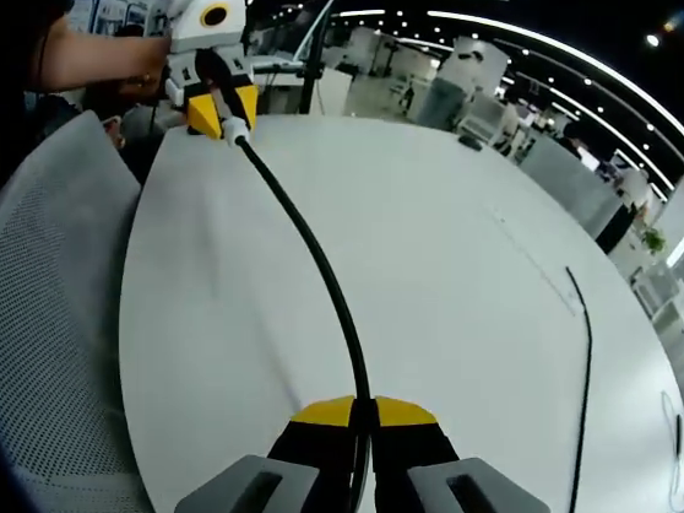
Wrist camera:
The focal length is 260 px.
Q: Quick one: how much further out is pixel (386, 95) than pixel (419, 320)? (Unit: feet)
A: 13.5ft.
Q: Quick one: how much further out is pixel (385, 95) than pixel (521, 114)? (Unit: feet)
A: 6.2ft.
Q: Quick one: how much further out is pixel (335, 102) than pixel (313, 195)? (Unit: feet)
A: 5.2ft.
Q: Any idea how far pixel (313, 195) is from pixel (386, 95)? (Unit: feet)
A: 16.9ft.
Q: Given 0.08ft, is pixel (413, 468) nearer the camera than that?
A: No.
